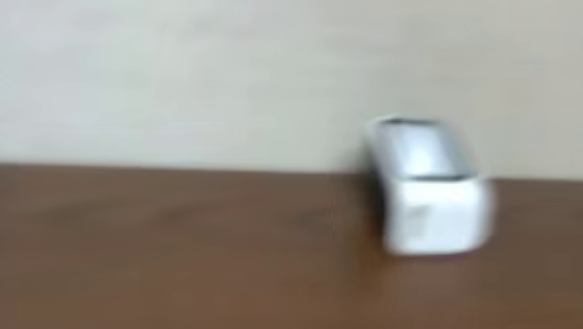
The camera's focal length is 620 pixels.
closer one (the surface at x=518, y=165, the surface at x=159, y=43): the surface at x=159, y=43
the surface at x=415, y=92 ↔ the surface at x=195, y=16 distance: 23.5 centimeters
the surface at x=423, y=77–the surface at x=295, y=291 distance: 29.3 centimeters
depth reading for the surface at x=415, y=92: 65.1 centimeters
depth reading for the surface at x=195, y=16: 58.7 centimeters
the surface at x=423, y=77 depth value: 64.5 centimeters
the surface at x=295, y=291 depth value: 46.4 centimeters
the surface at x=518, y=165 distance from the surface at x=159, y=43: 42.1 centimeters
